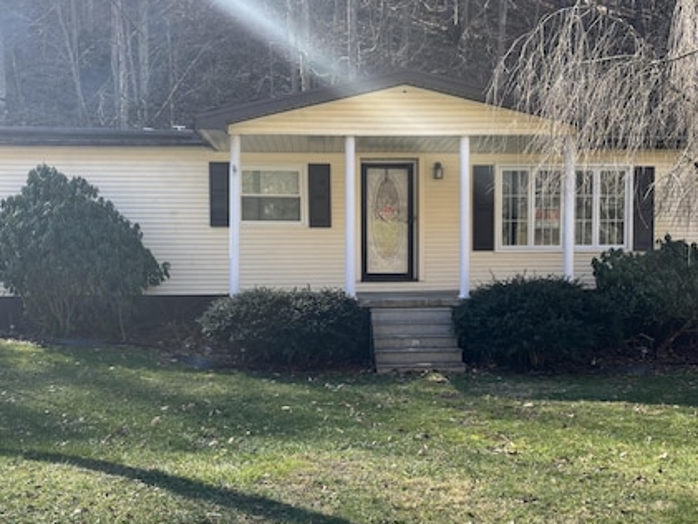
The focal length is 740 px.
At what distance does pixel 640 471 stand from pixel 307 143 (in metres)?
7.49

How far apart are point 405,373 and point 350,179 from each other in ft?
9.92

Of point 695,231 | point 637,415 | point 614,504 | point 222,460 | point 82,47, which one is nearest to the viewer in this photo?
point 614,504

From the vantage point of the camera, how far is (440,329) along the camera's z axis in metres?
9.91

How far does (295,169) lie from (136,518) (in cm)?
834

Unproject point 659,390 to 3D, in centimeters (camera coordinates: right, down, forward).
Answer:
(343, 142, 794)

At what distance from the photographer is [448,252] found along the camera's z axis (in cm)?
1221

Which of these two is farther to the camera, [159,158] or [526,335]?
[159,158]

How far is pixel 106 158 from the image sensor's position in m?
11.6

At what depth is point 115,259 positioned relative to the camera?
10.6 meters

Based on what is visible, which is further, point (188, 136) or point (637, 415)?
point (188, 136)

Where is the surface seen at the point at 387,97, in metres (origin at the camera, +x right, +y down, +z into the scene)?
(0.54, -2.28, 10.37)

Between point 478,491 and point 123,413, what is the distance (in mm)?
3641

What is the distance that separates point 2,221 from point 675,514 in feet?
32.0

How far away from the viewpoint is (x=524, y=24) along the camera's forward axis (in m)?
20.4

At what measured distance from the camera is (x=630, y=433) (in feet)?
19.9

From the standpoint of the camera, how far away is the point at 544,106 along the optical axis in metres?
8.27

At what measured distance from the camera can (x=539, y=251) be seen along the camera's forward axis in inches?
462

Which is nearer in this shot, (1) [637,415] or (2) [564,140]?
(1) [637,415]

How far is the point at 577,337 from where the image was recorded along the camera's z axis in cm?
901

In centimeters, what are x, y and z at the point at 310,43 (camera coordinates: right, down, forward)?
(-102, -598, 2081)

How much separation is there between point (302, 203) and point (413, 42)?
10.3 meters

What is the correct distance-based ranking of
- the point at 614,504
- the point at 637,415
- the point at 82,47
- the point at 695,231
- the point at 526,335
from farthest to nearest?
the point at 82,47, the point at 695,231, the point at 526,335, the point at 637,415, the point at 614,504
